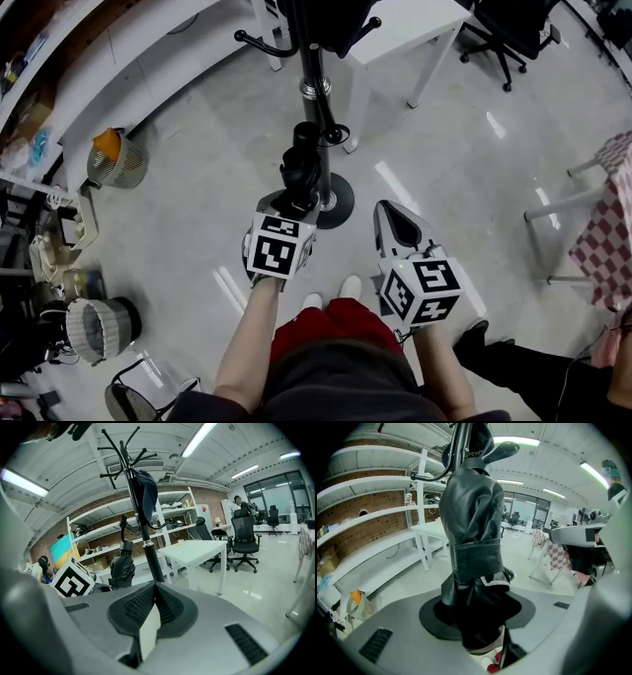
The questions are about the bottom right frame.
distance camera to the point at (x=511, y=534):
3.56 meters
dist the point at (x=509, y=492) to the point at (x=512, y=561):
4.79 meters
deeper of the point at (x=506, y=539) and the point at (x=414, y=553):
The point at (x=506, y=539)
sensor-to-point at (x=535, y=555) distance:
1.89 meters
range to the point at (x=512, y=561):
1.57 meters
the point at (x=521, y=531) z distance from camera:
4.50 meters
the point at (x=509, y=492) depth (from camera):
3.92 meters
